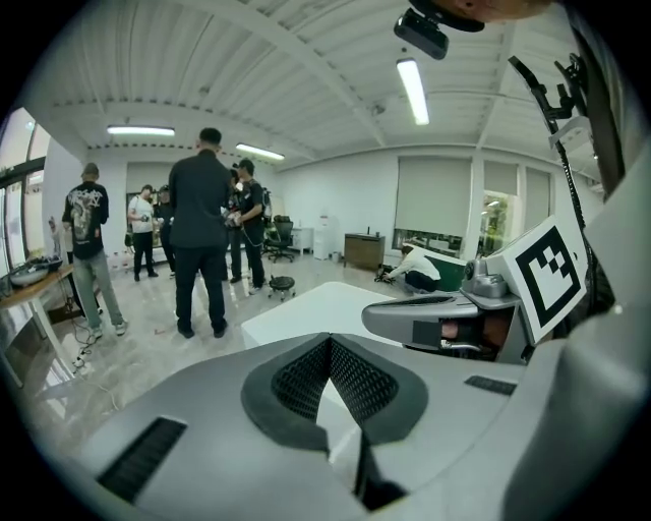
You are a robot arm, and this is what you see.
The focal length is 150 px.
[request] What distance is pixel (267,125) from the camera at?
[reply] 2.28 meters
[request] Straight-line distance, pixel (313,227) to pixel (294,156)?
[reply] 2.12 meters
[request] Of pixel (375,154) and pixel (379,288), which has the smaller depth?
[reply] pixel (379,288)
